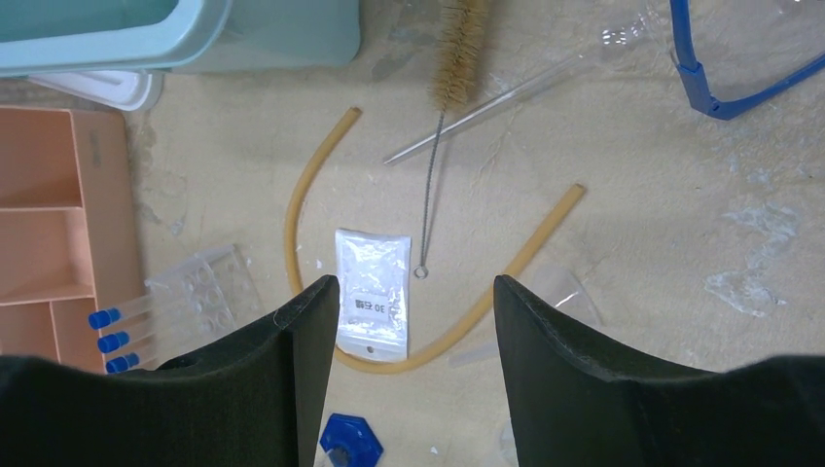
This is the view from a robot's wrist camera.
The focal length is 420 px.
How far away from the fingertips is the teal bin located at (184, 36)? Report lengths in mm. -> ~123 mm
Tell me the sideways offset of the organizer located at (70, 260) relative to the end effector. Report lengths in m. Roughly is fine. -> 0.34 m to the left
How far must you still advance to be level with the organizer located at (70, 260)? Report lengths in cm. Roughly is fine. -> ~16 cm
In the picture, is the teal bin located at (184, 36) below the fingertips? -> no
